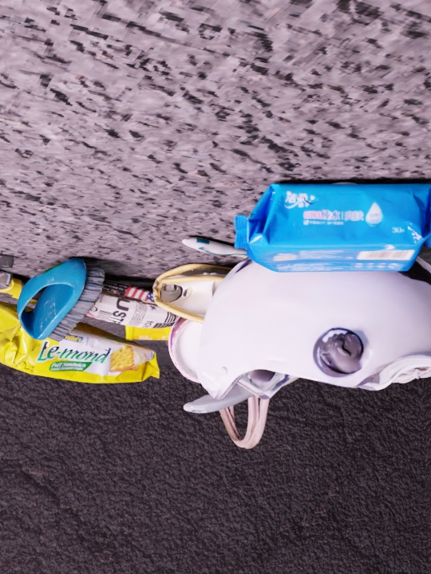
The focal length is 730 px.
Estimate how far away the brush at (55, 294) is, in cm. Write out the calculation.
Edges: (88, 263), (27, 333)
Physical span across the line of sight: about 10.4 cm
Apparent span = sqrt((88 - 27)^2 + (333 - 263)^2) = 93 px
Depth = focal length * physical span / apparent span = 730 * 10.4 / 93 = 81.6 cm
